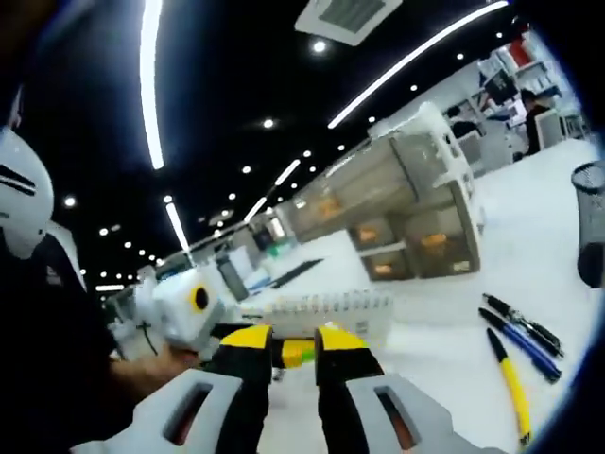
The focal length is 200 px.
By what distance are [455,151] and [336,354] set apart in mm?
334

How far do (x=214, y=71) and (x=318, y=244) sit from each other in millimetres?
2103

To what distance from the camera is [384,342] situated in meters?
0.166

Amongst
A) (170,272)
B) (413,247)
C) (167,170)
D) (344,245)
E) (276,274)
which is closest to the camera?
(413,247)

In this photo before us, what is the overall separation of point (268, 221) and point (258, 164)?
259.9cm

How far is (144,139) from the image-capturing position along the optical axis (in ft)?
5.905

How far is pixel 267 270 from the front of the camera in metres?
1.054

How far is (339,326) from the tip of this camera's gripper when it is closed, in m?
0.052

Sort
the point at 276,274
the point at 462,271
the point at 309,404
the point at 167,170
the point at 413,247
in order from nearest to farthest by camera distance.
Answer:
the point at 309,404 < the point at 462,271 < the point at 413,247 < the point at 276,274 < the point at 167,170

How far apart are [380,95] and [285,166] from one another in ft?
9.874

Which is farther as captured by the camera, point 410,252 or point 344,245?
point 344,245

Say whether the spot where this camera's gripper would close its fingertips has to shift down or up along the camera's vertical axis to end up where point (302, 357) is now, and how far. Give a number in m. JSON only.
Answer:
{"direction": "down", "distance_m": 0.058}

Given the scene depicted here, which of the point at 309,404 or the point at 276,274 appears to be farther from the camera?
the point at 276,274

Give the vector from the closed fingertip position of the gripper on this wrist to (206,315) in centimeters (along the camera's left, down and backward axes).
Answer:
(10.3, 2.7, -4.9)

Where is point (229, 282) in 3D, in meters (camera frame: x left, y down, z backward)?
(0.301, 0.214, -0.840)

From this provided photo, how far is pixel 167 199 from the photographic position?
135.45 inches

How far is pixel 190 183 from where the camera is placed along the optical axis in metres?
3.532

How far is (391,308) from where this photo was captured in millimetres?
155

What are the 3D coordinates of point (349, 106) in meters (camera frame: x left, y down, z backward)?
(-1.024, -2.502, -3.252)

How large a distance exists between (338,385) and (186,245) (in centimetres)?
739.2

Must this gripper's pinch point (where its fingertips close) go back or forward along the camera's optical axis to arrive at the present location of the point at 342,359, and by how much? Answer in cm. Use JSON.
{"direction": "back", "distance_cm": 5.5}

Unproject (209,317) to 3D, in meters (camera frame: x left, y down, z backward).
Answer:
(0.091, 0.086, -0.182)

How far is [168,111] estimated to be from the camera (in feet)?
5.483

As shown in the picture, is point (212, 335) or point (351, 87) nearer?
point (212, 335)

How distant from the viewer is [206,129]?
2.396 m

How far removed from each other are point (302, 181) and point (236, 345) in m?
6.165

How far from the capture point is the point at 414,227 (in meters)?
0.252
